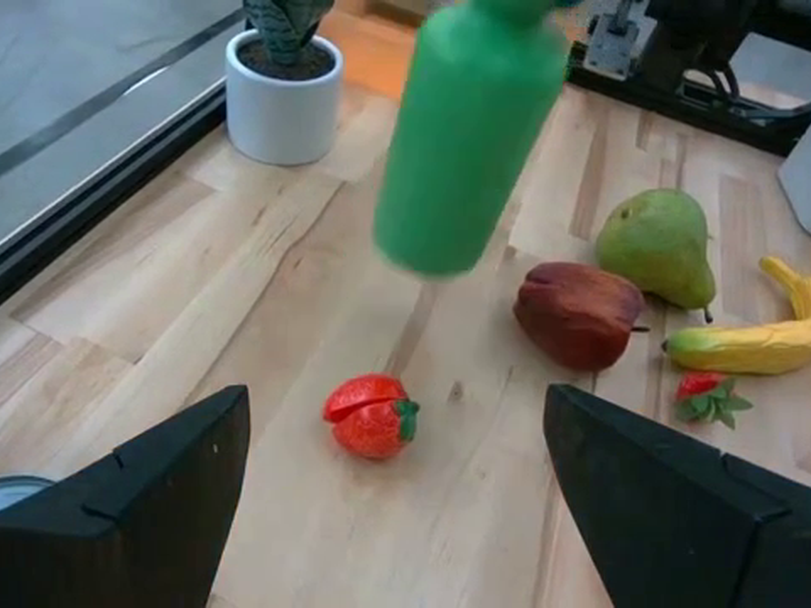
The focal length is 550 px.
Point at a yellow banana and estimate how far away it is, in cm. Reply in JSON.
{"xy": [769, 348], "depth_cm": 37.0}
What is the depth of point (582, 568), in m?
0.285
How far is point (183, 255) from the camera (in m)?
0.383
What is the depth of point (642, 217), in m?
0.395
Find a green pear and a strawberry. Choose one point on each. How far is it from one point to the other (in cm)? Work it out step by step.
Green pear: pixel (653, 238), depth ≈ 38.7 cm
Strawberry: pixel (708, 402), depth ≈ 33.6 cm
Gap in the image plane ≈ 10.8 cm
Depth gap = 38.7 − 33.6 = 5.1 cm
Total distance = √(gap in the image plane² + depth gap²) = √(10.8² + 5.1²) = 11.9 cm
